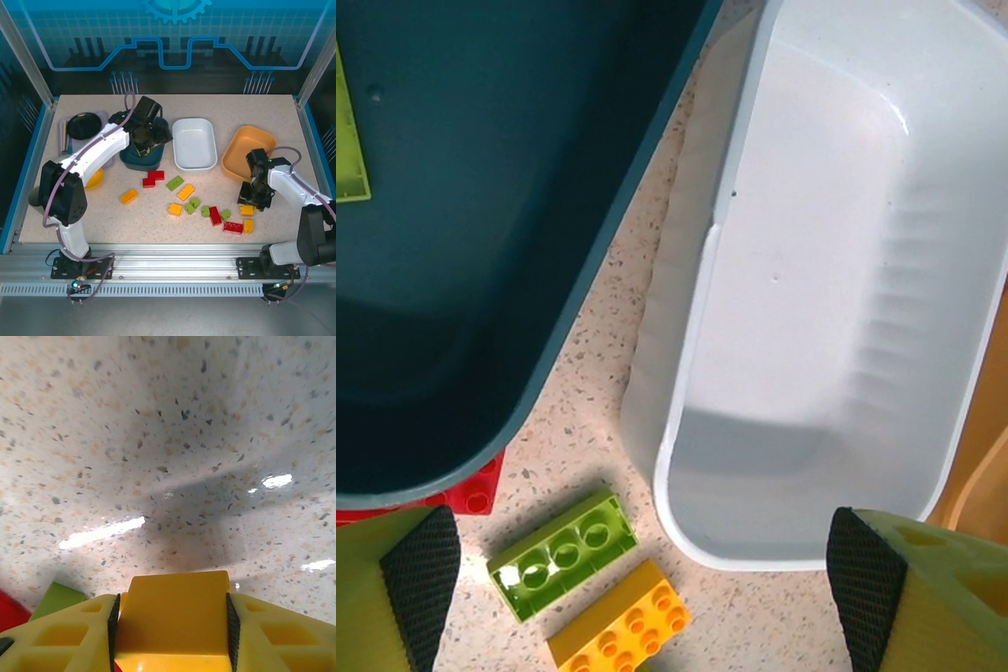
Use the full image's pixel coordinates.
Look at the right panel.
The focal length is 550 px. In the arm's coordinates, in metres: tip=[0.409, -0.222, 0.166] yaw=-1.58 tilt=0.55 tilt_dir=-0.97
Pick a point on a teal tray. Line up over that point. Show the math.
Teal tray: at (440, 280)
Going straight down, the gripper lands at: (520, 403)
Offset right in the image ≈ -0.015 m
Offset up in the image ≈ 0.035 m
Image right, in the arm's axes = (cos(yaw), sin(yaw)) = (cos(-1.58), sin(-1.58)) = (-0.009, -1.000)
Image up, in the arm's axes = (-sin(yaw), cos(yaw)) = (1.000, -0.009)
Move = offset right × image right + offset up × image up = -0.015 × (-0.009, -1.000) + 0.035 × (1.000, -0.009) = (0.035, 0.015) m
Target = tip + move = (0.409, -0.222) + (0.035, 0.015) = (0.444, -0.207) m
Length of the move = √(0.035² + 0.015²) = 0.038 m
Lined up before the move (within 0.02 m)? 0.038 ≥ 0.02, so no
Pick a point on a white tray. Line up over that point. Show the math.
White tray: at (860, 280)
Going straight down, the gripper lands at: (520, 403)
Offset right in the image ≈ 0.206 m
Offset up in the image ≈ 0.029 m
Image right, in the arm's axes = (cos(yaw), sin(yaw)) = (cos(-1.58), sin(-1.58)) = (-0.009, -1.000)
Image up, in the arm's axes = (-sin(yaw), cos(yaw)) = (1.000, -0.009)
Move = offset right × image right + offset up × image up = 0.206 × (-0.009, -1.000) + 0.029 × (1.000, -0.009) = (0.027, -0.206) m
Target = tip + move = (0.409, -0.222) + (0.027, -0.206) = (0.436, -0.428) m
Length of the move = √(0.027² + (-0.206)²) = 0.208 m
Lined up before the move (within 0.02 m)? 0.208 ≥ 0.02, so no
